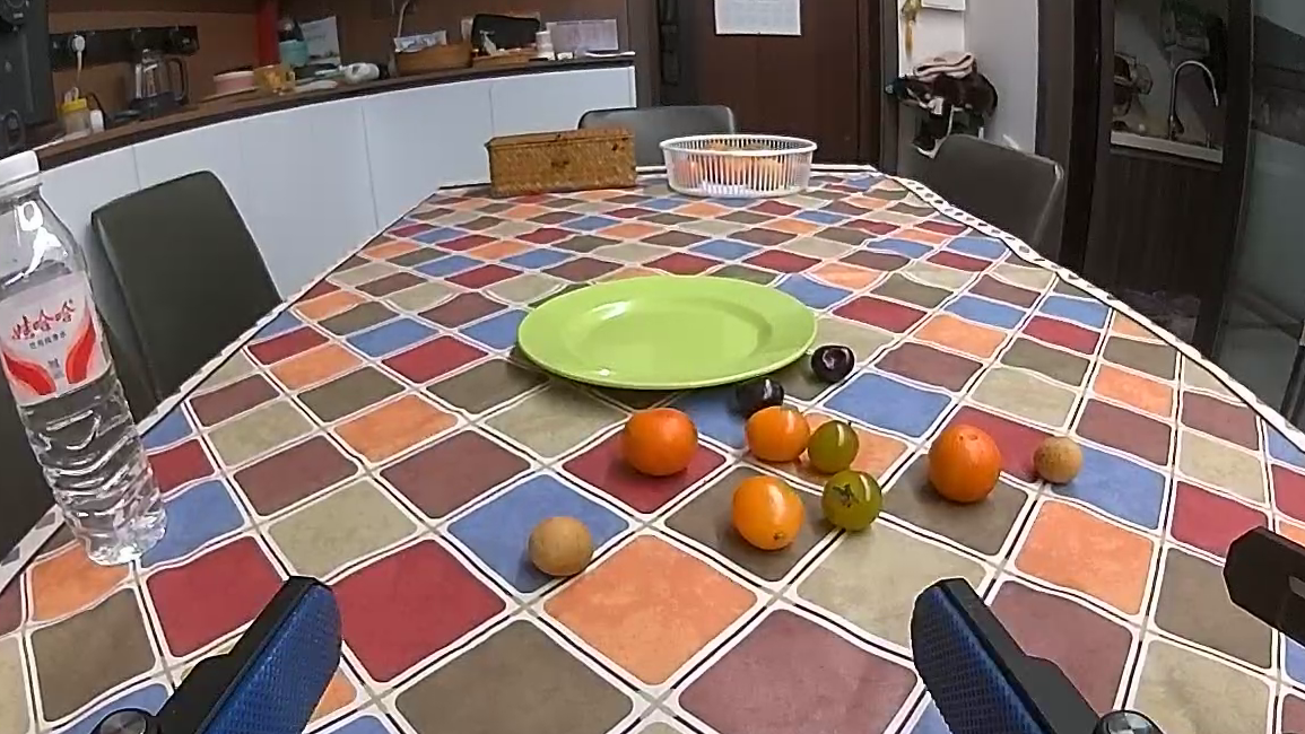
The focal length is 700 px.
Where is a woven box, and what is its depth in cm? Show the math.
Position in the image: (586, 156)
Endpoints: (489, 165), (632, 156)
Size in pixels = sqrt((632 - 489)**2 + (165 - 156)**2) = 143 px
Actual size ~ 24.1 cm
Distance = focal length * actual size / size in pixels = 700 * 24.1 / 143 = 118.0 cm
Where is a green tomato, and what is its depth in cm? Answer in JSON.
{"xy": [850, 497], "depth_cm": 29.8}
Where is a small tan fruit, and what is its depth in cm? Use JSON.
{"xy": [1058, 462], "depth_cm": 31.5}
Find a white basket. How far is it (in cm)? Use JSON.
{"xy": [724, 166], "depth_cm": 102.4}
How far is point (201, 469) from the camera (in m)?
0.384
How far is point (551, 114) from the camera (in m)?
2.042
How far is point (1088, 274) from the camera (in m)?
1.837
